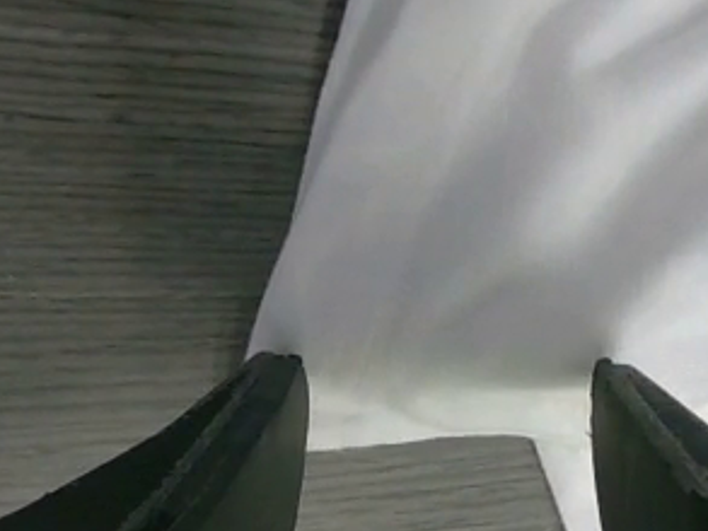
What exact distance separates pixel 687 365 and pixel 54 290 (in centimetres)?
10.5

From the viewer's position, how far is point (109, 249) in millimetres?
147

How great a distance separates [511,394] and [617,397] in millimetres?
38

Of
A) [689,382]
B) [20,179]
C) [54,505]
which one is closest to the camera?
[54,505]

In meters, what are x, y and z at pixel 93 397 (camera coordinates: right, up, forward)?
(-0.041, -0.021, 0.158)

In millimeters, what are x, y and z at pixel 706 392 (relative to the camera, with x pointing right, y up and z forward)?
(66, -24, 171)

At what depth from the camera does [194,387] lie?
6.39 inches

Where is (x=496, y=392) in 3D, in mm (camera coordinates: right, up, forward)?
(24, -22, 160)

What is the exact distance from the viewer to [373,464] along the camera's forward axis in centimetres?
18.2

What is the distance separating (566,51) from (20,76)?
76 mm

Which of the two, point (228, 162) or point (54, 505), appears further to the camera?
point (228, 162)

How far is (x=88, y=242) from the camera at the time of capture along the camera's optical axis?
14.5 cm

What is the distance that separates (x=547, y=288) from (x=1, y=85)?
85 millimetres

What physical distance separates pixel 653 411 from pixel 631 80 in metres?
0.055

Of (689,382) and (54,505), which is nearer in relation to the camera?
(54,505)

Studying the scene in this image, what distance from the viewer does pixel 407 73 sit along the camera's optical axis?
139 millimetres

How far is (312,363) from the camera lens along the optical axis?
0.157 m

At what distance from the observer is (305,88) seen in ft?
0.469

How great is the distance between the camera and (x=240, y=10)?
5.32 inches

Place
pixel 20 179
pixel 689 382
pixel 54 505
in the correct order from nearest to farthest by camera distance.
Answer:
pixel 54 505, pixel 20 179, pixel 689 382

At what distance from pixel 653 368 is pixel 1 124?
10.9 cm

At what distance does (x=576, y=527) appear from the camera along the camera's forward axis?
204 mm
